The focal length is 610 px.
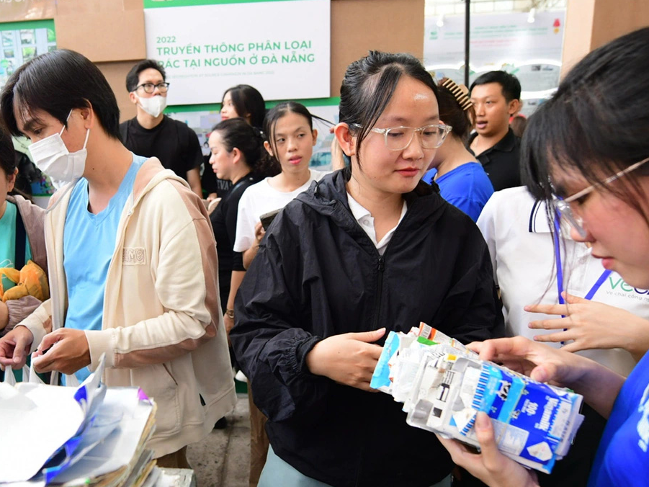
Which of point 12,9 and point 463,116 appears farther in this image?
point 12,9

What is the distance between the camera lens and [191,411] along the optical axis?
1.80 metres

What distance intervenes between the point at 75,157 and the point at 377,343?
1011 mm

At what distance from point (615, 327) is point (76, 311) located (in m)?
1.42

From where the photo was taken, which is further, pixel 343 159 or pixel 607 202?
pixel 343 159

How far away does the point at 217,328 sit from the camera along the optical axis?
6.17 ft

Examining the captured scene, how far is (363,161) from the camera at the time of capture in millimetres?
1515

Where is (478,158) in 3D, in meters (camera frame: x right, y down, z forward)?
(0.77, -0.44, 3.46)

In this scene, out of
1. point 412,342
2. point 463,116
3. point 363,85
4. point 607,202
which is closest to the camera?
point 607,202

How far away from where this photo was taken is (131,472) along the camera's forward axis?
2.82 feet

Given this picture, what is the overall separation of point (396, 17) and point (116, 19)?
1.71m

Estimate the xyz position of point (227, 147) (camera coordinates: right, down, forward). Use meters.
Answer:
(-0.53, -0.50, 3.19)

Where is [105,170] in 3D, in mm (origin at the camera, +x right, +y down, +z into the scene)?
(-662, -219, 1747)

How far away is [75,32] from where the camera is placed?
146 inches

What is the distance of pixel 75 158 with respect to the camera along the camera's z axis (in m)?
1.70

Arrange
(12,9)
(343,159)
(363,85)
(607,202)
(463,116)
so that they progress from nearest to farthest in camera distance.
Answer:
(607,202), (363,85), (343,159), (463,116), (12,9)

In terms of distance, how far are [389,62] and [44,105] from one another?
0.95 m

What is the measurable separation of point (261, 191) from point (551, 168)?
2.00 m

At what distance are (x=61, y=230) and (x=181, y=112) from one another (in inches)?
89.8

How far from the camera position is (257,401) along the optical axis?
1.47m

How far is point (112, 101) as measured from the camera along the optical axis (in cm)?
178

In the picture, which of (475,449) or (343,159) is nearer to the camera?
(475,449)

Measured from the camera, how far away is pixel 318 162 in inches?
161
